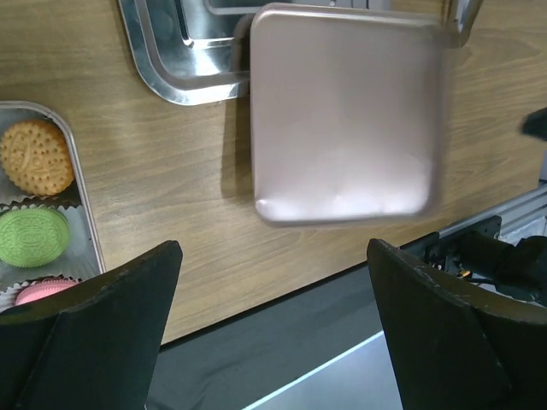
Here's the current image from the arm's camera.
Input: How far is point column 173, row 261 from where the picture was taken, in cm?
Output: 14.2 cm
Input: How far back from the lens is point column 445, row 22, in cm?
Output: 39.3 cm
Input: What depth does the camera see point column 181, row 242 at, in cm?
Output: 29.3 cm
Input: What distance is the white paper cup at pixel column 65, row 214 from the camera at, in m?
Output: 0.228 m
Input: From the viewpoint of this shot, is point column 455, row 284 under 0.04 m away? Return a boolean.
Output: False
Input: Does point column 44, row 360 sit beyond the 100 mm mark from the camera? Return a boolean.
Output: False
